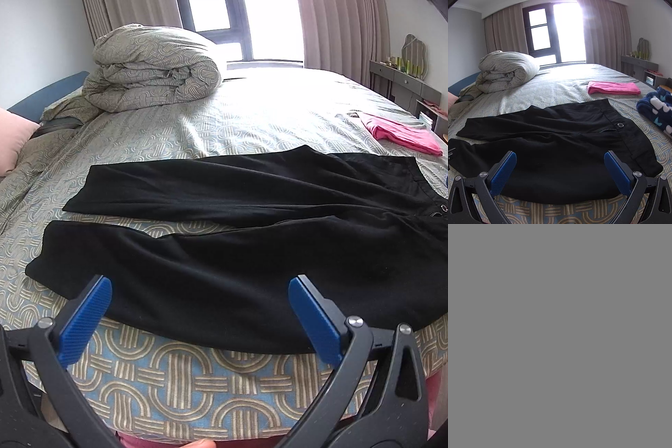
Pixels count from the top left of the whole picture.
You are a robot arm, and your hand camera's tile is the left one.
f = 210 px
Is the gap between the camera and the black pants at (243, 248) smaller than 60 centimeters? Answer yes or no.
Yes
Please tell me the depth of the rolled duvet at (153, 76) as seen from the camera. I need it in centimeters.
Somewhere near 68 centimeters.
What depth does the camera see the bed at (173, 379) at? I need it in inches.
7 inches.
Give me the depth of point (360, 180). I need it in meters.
Roughly 0.33 meters.
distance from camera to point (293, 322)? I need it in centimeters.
Point (293, 322) sits about 19 centimeters away.
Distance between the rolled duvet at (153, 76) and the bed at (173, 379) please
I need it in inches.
approx 37 inches
